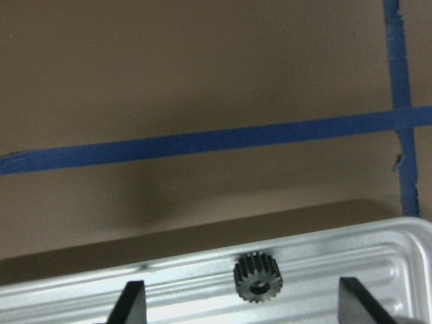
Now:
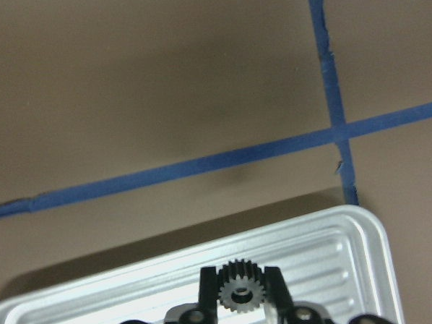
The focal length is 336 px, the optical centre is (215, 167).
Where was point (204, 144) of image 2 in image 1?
[229, 114]
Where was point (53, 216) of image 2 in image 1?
[25, 186]
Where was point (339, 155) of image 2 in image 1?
[400, 147]
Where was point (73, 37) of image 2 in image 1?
out of view
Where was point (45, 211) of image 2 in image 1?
[16, 178]
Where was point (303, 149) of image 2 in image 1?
[355, 134]
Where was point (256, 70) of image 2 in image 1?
[305, 27]
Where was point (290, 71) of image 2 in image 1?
[348, 33]
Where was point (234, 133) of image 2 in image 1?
[269, 104]
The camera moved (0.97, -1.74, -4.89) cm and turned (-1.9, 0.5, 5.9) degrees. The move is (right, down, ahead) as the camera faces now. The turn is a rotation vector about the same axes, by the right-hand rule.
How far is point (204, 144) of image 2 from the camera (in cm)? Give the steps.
Same point in image 1: (229, 114)
Lens distortion: small
Corrected for the turn = (229, 114) rotated by (1.9, -0.5, -5.9) degrees = (220, 102)
Disparity in y = 102 - 144 = -42 px
Pixels from centre = 102 - 167 = -65 px
Depth = (focal length * move down - pixels from centre * move ahead) / disparity = (336 * (-1.74) - (-65) * (-4.89)) / (-42) = (-584.64 - 317.85) / (-42) = -902.49 / (-42) = 21.5 cm
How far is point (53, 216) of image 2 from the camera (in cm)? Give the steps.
Same point in image 1: (25, 186)
Lens distortion: small
Corrected for the turn = (25, 186) rotated by (1.9, -0.5, -5.9) degrees = (24, 195)
Disparity in x = 24 - 53 = -29 px
Pixels from centre = 24 - 215 = -191 px
Depth = (focal length * move right - pixels from centre * move ahead) / disparity = (336 * 0.97 - (-191) * (-4.89)) / (-29) = (325.92 - 933.99) / (-29) = -608.07 / (-29) = 21.0 cm
